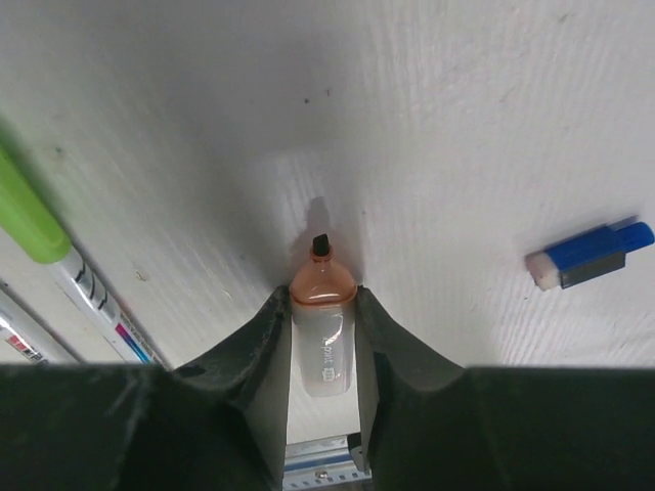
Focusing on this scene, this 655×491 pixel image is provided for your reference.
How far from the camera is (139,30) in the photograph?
8.2 centimetres

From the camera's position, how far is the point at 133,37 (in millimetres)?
83

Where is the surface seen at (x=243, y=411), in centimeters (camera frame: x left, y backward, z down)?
(1.2, -5.6, 2.3)

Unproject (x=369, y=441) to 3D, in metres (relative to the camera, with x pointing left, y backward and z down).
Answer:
(-0.010, -0.093, 0.045)

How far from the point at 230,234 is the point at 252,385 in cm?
7.0

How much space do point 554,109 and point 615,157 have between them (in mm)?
32

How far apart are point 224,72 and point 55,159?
5.0cm

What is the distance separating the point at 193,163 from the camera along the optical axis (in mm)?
106

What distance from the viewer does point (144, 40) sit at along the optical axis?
84 mm

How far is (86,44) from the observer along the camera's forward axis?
83 mm

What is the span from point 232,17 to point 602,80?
93 mm

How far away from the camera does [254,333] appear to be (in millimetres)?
96

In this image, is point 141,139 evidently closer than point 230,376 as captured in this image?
No

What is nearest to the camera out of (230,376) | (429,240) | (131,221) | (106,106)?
(230,376)

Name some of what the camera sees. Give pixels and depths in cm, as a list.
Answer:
- light green-capped pen (30,219): 10.2 cm
- small blue pen cap (588,256): 14.1 cm

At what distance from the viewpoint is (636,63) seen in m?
0.100

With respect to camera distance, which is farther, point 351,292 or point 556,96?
point 351,292

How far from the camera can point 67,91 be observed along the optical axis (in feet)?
0.294
